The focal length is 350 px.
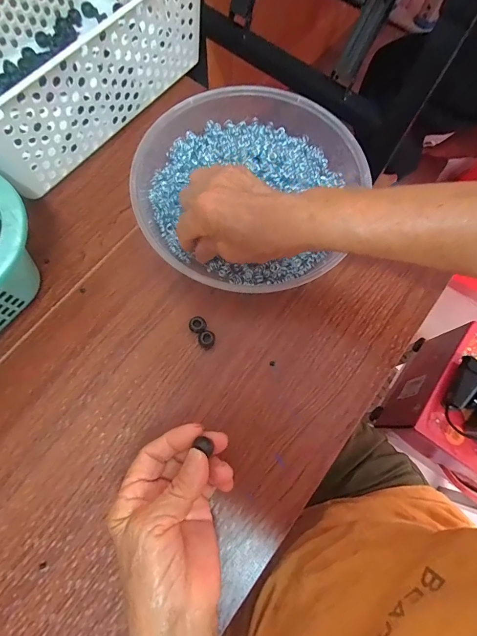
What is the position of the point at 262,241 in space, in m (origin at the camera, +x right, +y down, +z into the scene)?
(0.017, -0.057, 0.258)

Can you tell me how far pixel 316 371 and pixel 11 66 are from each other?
19.58 inches

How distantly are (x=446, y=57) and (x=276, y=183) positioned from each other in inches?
8.69

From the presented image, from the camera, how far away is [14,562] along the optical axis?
272 mm

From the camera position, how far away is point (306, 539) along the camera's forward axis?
329mm

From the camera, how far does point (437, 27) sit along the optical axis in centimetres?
34.4

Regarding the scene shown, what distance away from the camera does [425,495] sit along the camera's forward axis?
39.2 centimetres

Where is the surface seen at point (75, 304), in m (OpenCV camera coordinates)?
(-0.156, -0.013, 0.336)

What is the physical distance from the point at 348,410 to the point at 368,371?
4.2 centimetres

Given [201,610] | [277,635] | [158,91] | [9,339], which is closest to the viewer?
[201,610]

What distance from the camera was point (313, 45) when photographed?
0.951 metres

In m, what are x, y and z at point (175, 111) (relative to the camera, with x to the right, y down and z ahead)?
(-0.065, -0.214, 0.363)

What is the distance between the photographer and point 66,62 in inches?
11.56

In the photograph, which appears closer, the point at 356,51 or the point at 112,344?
the point at 112,344

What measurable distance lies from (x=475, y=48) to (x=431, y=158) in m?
0.564

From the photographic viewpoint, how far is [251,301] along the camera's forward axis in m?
0.340

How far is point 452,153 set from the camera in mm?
1031

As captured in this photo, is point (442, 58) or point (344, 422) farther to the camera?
point (442, 58)

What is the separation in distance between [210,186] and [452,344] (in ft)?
1.582

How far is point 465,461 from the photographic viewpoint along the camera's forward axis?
494mm

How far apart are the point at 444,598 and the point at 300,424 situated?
0.468ft

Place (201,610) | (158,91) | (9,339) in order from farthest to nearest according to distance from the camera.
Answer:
1. (158,91)
2. (9,339)
3. (201,610)

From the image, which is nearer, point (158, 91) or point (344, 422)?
point (344, 422)
